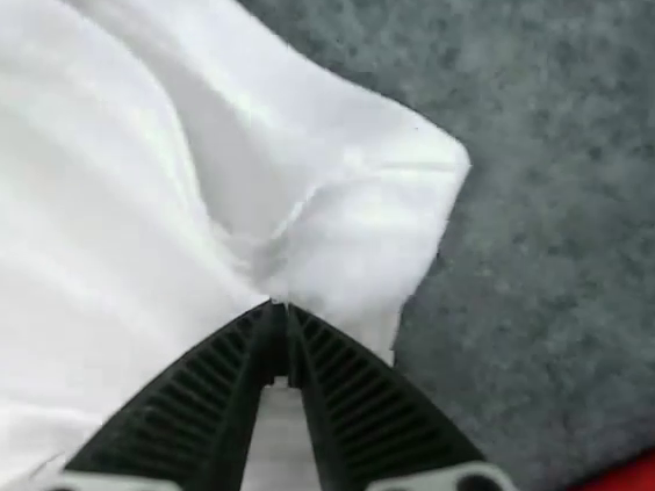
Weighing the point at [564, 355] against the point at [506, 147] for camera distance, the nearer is the point at [506, 147].
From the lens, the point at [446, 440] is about 9 cm away.
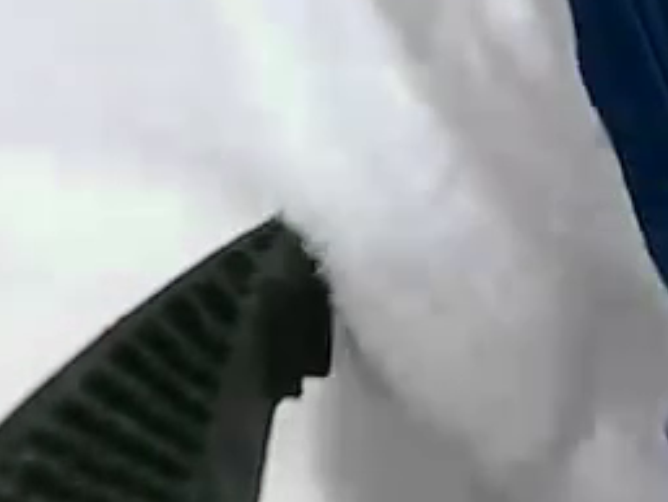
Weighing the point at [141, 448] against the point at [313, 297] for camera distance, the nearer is the point at [141, 448].
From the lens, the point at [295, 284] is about 12 cm away.
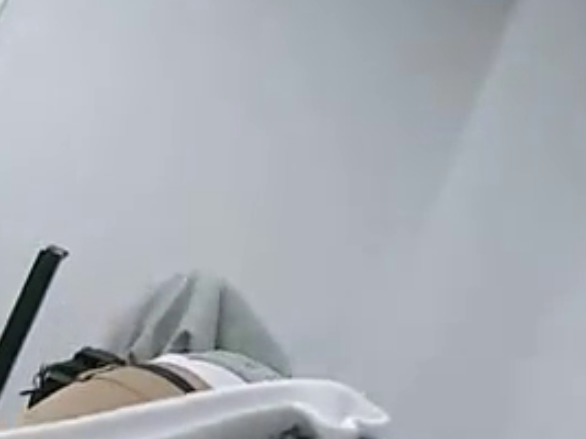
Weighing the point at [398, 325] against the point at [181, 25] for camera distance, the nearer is the point at [398, 325].
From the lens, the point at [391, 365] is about 201 cm away.
